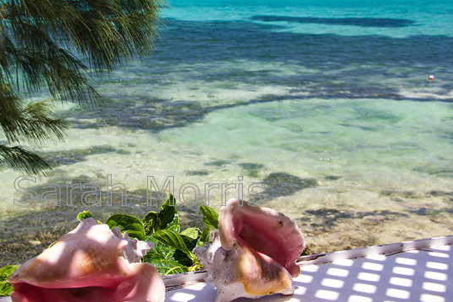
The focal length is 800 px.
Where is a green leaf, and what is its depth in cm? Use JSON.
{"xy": [164, 259], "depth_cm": 153.6}
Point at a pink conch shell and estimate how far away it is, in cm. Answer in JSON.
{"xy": [251, 253], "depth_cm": 117.1}
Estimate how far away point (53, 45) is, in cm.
198.0
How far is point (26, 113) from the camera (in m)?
2.117
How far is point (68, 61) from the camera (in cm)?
204.0
